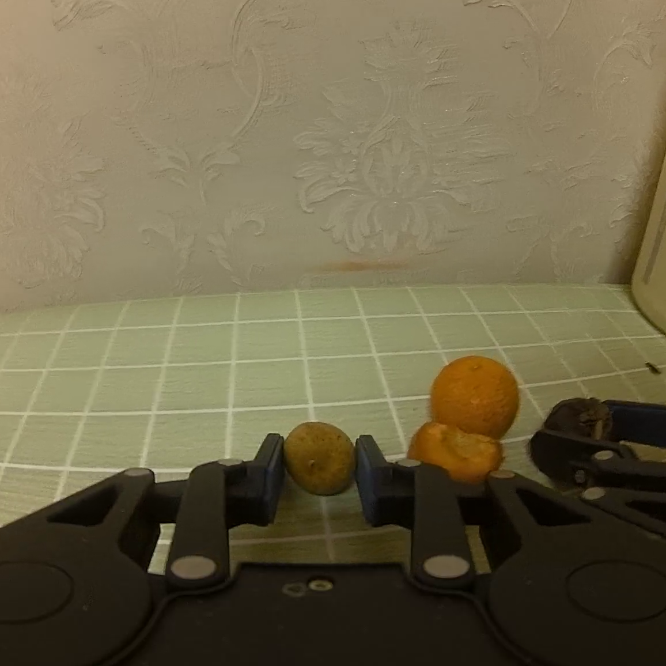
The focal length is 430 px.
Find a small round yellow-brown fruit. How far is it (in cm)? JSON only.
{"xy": [317, 450], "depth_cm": 14.1}
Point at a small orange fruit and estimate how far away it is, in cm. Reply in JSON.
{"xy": [474, 393], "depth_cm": 16.4}
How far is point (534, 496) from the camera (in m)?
0.083
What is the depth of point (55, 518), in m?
0.070
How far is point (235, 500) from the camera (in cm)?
10.3
